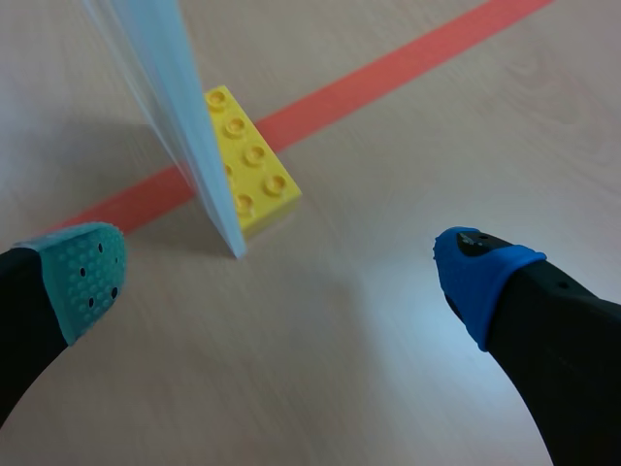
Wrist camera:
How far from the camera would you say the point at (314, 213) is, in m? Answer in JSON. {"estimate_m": 0.179}
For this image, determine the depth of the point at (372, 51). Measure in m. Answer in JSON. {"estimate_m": 0.205}
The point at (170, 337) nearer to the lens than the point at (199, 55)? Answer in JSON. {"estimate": true}
